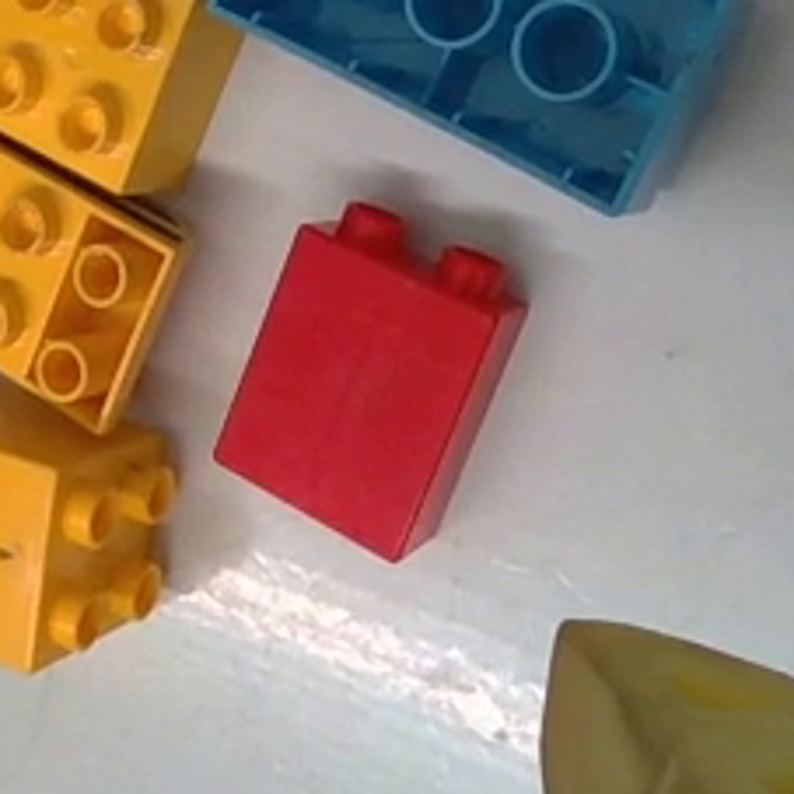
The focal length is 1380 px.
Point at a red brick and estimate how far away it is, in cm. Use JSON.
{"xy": [369, 379], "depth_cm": 19.1}
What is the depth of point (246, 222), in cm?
21.6
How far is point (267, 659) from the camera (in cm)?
21.5
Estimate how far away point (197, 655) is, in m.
0.22
